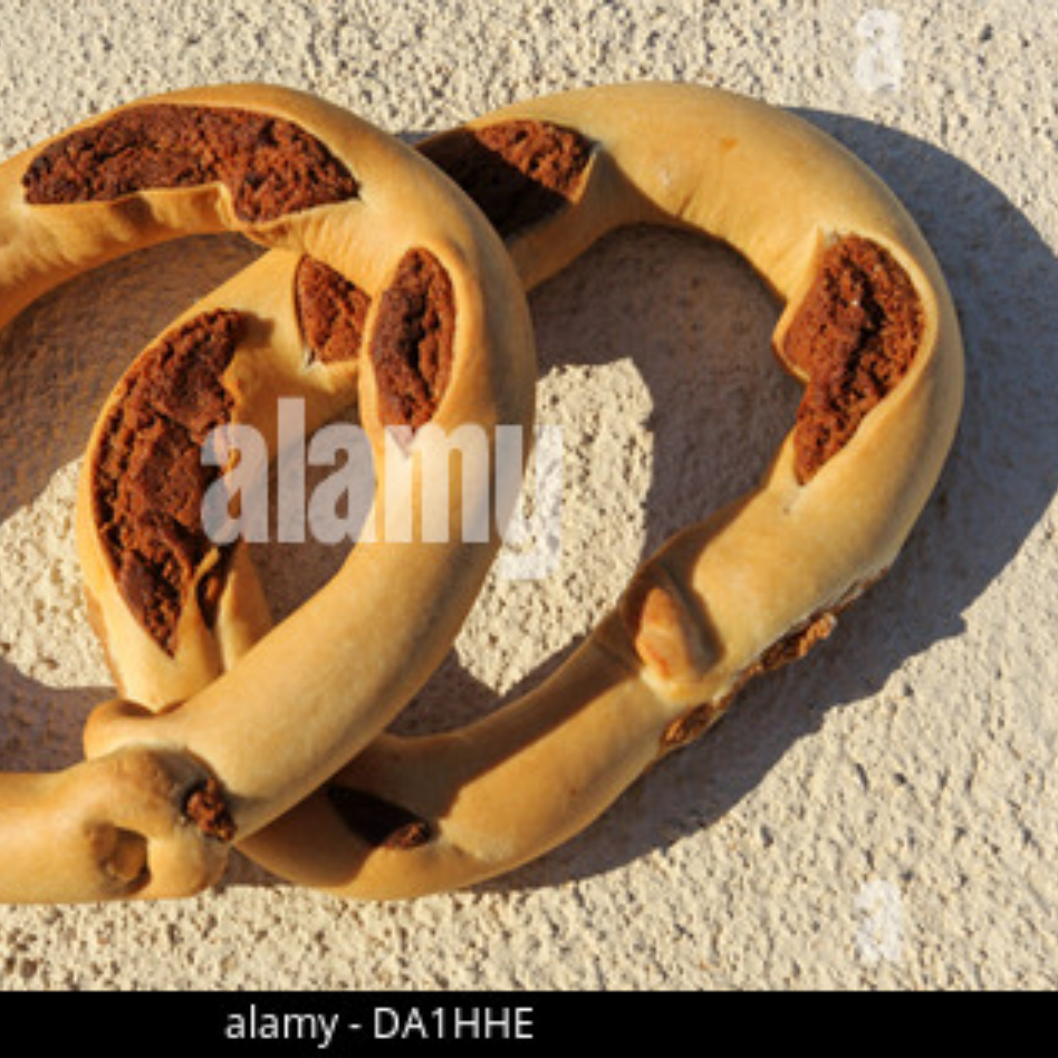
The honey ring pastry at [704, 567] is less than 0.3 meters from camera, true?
No
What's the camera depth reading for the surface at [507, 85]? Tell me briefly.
Around 0.463 meters.
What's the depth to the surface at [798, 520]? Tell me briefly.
Close to 0.411 meters.
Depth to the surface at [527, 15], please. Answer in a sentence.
Its depth is about 0.467 meters.
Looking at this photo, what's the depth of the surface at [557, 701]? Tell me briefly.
Roughly 0.411 meters.
